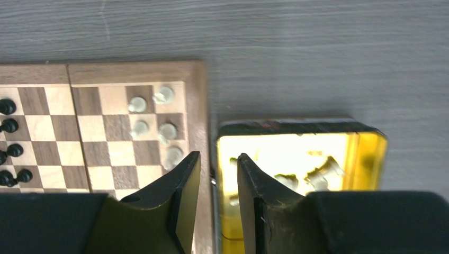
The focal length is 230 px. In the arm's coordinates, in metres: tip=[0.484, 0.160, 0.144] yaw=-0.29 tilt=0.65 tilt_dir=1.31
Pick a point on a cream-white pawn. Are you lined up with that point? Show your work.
Cream-white pawn: at (137, 102)
Going straight down, the gripper lands at: (221, 121)
Error right in the image ≈ -0.088 m
Error up in the image ≈ 0.025 m
Image right, in the arm's axes = (cos(yaw), sin(yaw)) = (cos(-0.29), sin(-0.29)) = (0.958, -0.286)
Image up, in the arm's axes = (-sin(yaw), cos(yaw)) = (0.286, 0.958)
Move = error right * image right + error up * image up = -0.088 * (0.958, -0.286) + 0.025 * (0.286, 0.958) = (-0.077, 0.049) m
New position = tip + move = (0.484, 0.160) + (-0.077, 0.049) = (0.407, 0.209) m
Length of the move = sqrt((-0.077)^2 + 0.049^2) = 0.091 m
Lined up (within 0.02 m)? 0.091 >= 0.02, so no
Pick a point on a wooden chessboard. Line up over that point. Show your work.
Wooden chessboard: at (83, 156)
Going straight down, the gripper lands at: (221, 121)
Error right in the image ≈ -0.161 m
Error up in the image ≈ -0.039 m
Image right, in the arm's axes = (cos(yaw), sin(yaw)) = (cos(-0.29), sin(-0.29)) = (0.958, -0.286)
Image up, in the arm's axes = (-sin(yaw), cos(yaw)) = (0.286, 0.958)
Move = error right * image right + error up * image up = -0.161 * (0.958, -0.286) + (-0.039) * (0.286, 0.958) = (-0.165, 0.009) m
New position = tip + move = (0.484, 0.160) + (-0.165, 0.009) = (0.319, 0.169) m
Length of the move = sqrt((-0.165)^2 + 0.009^2) = 0.165 m
Lined up to begin with (within 0.02 m)? 0.165 >= 0.02, so no
